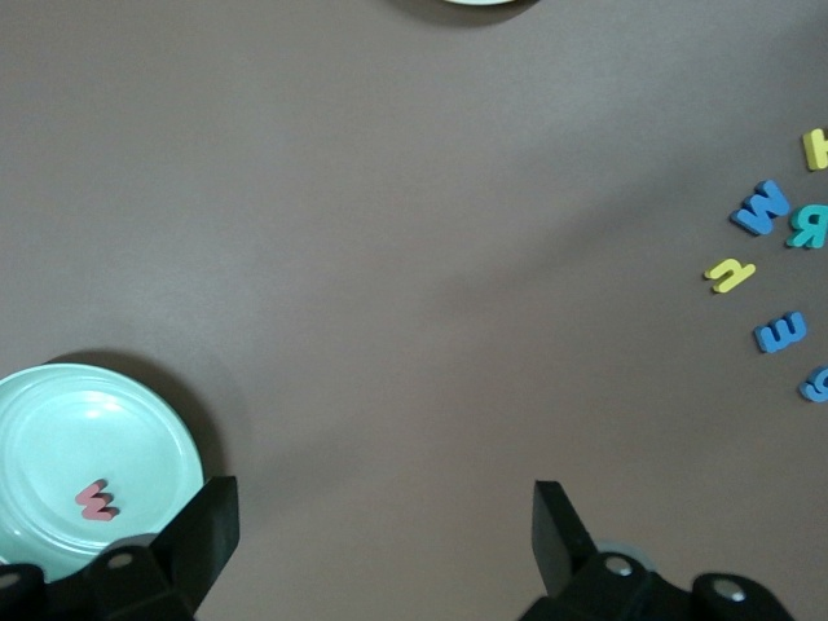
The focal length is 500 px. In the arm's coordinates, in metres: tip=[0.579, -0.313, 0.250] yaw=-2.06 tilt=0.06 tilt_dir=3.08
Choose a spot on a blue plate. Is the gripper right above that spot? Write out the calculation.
Blue plate: pixel (82, 426)
Spot straight below the gripper: (397, 346)
Gap right in the image ~ -0.266 m
Gap up in the image ~ -0.060 m
Image right, in the arm's axes = (cos(yaw), sin(yaw)) = (cos(-2.06), sin(-2.06)) = (-0.470, -0.883)
Image up, in the arm's axes = (-sin(yaw), cos(yaw)) = (0.883, -0.470)
Move = gap right * image right + gap up * image up = -0.266 * (-0.470, -0.883) + (-0.060) * (0.883, -0.470) = (0.072, 0.263) m
Target = tip + move = (0.579, -0.313) + (0.072, 0.263) = (0.651, -0.050) m
Distance to move = sqrt(0.072**2 + 0.263**2) = 0.273 m
Lined up (within 0.02 m)? 0.273 >= 0.02, so no
